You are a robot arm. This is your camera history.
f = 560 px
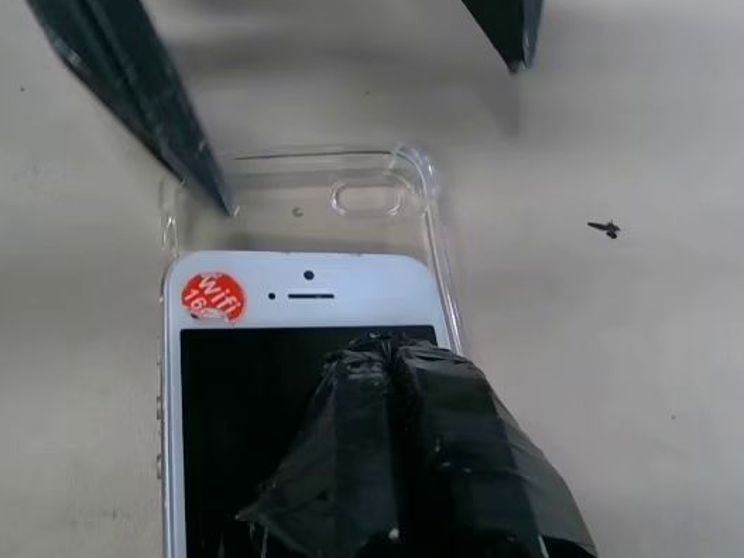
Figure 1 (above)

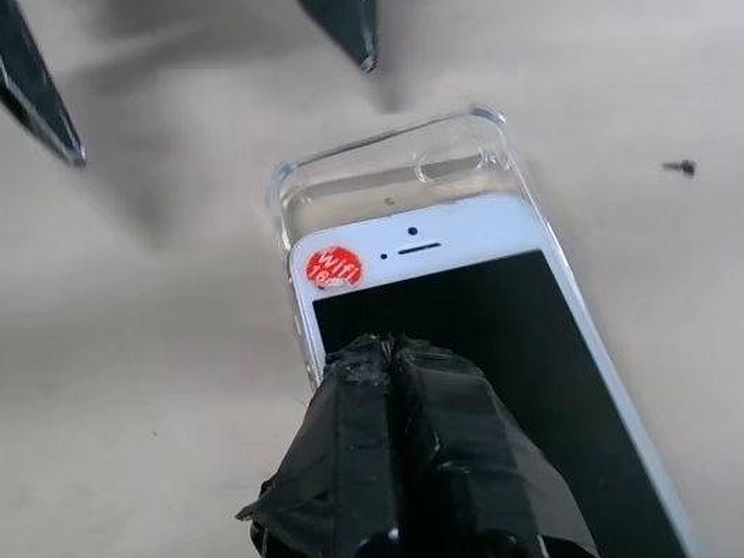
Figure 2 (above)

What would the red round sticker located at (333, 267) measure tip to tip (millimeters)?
It comes to about 12 mm.
